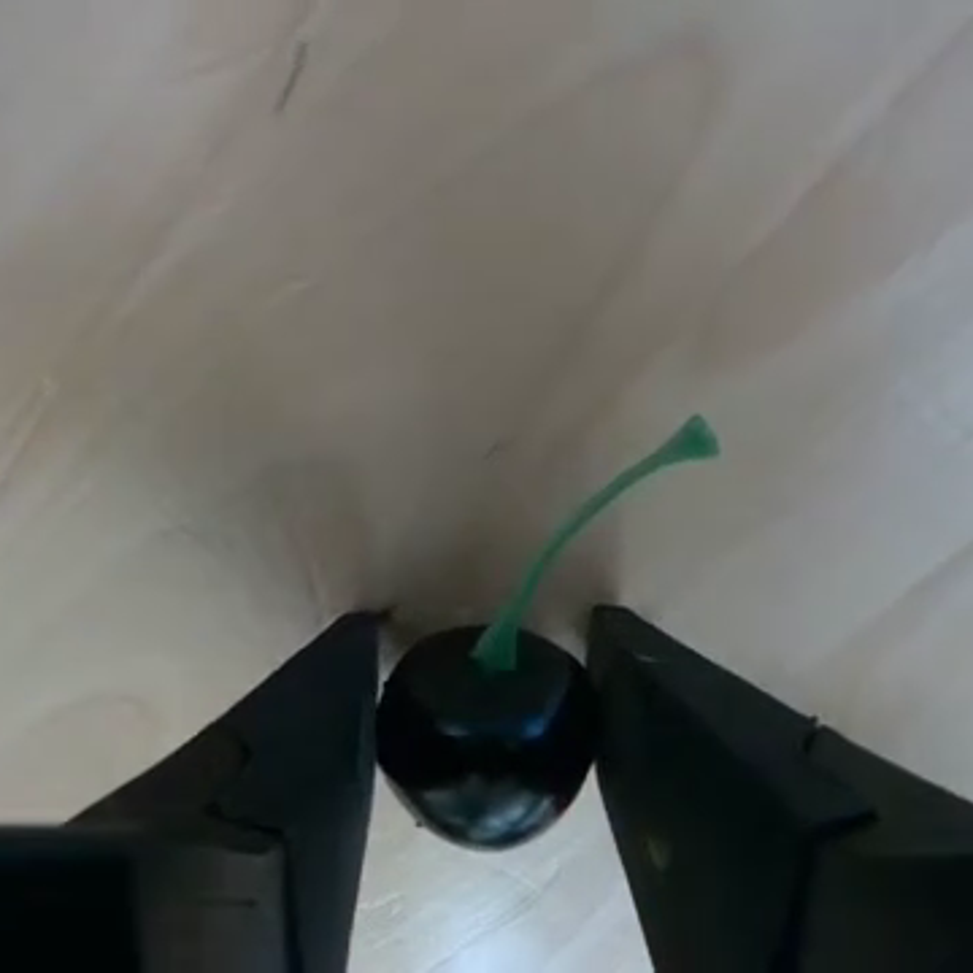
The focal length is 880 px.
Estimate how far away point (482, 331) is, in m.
0.088
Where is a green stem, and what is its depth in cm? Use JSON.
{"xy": [690, 444], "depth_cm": 9.4}
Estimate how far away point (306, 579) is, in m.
0.102
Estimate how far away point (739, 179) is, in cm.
8.1
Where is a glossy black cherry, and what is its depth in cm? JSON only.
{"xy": [487, 733], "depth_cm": 9.3}
